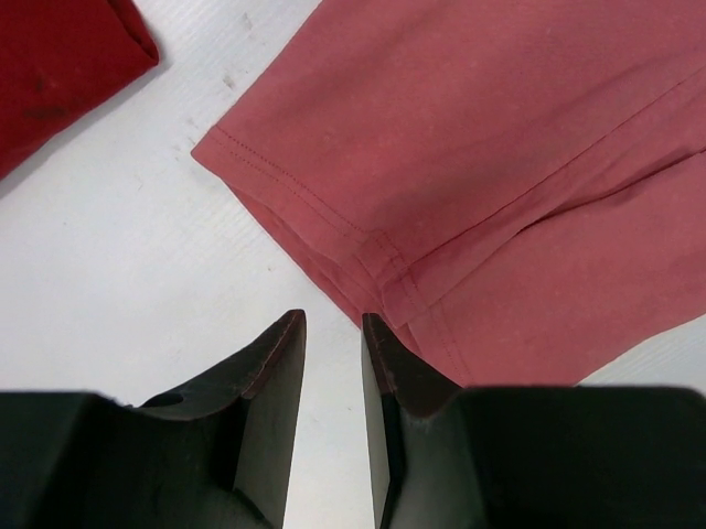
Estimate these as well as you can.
Work out which of pixel 407,120 and pixel 63,186 is closer to the camera.
a: pixel 407,120 b: pixel 63,186
Answer:
a
Which sits further from the lens, pixel 246,387 or pixel 429,351?
a: pixel 429,351 b: pixel 246,387
Answer:
a
Quick one: depth of pixel 600,257?
a: 0.74 m b: 0.22 m c: 0.12 m d: 0.40 m
Answer:
b
Camera distance of pixel 68,19?
a: 0.20 m b: 0.35 m
Answer:
a
please estimate depth for pixel 520,284
a: 0.44 m b: 0.12 m c: 0.06 m d: 0.23 m
Answer:
d
